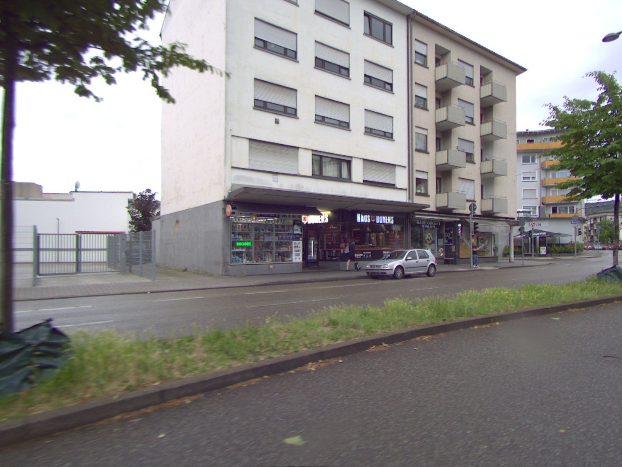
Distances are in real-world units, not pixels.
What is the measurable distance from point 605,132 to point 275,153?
1329cm

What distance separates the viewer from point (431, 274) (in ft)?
62.2

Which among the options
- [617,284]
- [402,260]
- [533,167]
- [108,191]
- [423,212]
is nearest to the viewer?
[617,284]

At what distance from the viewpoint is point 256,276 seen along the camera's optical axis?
16.8m

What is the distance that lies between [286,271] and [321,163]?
21.9 feet

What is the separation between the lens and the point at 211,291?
12.5 meters

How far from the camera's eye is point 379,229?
26899 mm

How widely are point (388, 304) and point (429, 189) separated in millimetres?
21602

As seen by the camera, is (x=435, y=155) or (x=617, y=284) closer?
(x=617, y=284)

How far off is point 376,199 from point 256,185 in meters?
7.69

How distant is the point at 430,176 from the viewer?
27.0 meters

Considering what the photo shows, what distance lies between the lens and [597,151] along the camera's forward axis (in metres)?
12.3

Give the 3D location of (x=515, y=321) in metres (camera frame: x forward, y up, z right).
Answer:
(7.10, -1.53, 3.72)

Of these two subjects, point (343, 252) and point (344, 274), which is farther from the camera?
point (343, 252)

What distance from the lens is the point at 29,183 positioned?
213 ft

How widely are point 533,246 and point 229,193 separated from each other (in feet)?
138

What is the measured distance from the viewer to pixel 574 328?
21.9 ft

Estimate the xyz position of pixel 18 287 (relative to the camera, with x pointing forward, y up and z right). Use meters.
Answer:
(12.79, -1.76, -10.04)

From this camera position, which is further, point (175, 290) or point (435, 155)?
point (435, 155)

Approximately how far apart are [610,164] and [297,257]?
44.0 ft

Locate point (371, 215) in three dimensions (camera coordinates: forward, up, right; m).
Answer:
(23.81, 1.10, 3.75)

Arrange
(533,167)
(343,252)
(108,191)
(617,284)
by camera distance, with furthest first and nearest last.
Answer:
(533,167) > (108,191) > (343,252) > (617,284)

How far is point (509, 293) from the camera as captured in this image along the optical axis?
845cm
